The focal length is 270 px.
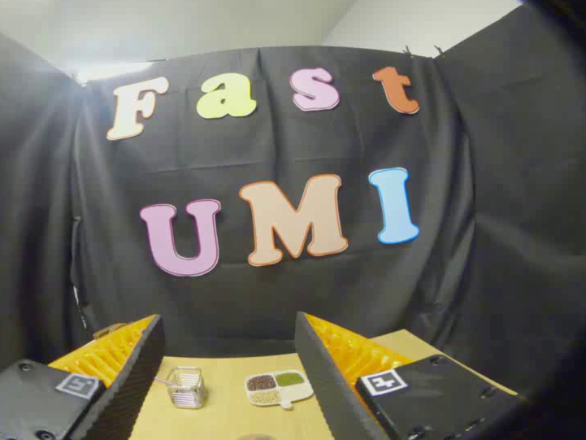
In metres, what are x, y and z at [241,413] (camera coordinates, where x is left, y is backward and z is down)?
(0.077, -0.419, 0.478)

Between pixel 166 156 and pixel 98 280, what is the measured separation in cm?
56.4

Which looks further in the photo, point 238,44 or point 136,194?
point 238,44

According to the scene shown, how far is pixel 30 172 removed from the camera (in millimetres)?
548

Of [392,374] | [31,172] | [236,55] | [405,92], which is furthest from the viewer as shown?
[405,92]

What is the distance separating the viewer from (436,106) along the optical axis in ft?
3.46

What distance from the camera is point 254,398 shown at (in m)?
0.47

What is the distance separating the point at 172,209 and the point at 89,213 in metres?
0.32

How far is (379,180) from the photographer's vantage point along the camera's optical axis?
963 millimetres

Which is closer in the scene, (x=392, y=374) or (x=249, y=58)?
(x=392, y=374)

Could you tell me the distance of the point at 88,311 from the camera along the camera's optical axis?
69.3cm

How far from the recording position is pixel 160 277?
2.582 ft

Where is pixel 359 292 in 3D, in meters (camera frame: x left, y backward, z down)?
(-0.248, -0.910, 0.293)

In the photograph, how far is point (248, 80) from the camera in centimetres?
91.0

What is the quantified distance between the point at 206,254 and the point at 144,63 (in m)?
1.11

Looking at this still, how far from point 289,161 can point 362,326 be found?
2.410 feet

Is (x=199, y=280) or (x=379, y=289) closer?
(x=199, y=280)

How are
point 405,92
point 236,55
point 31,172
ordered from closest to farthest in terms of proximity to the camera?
point 31,172 < point 236,55 < point 405,92

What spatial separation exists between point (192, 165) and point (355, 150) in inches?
23.51

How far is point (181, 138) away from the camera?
842mm

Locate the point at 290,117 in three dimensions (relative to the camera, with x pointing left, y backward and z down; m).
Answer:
(-0.005, -0.920, -0.430)

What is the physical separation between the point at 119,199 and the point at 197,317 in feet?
1.78

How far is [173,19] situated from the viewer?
2.515 feet
